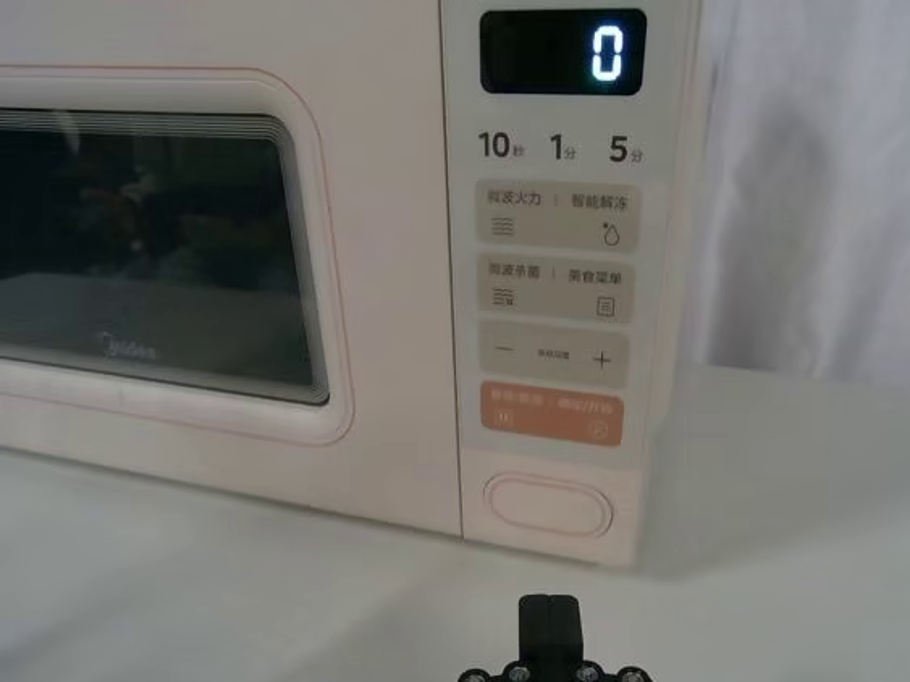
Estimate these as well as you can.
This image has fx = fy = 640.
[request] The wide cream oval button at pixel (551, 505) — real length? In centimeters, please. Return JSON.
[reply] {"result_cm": 5.7}
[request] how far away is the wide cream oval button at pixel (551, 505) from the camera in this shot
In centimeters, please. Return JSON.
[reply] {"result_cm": 27.9}
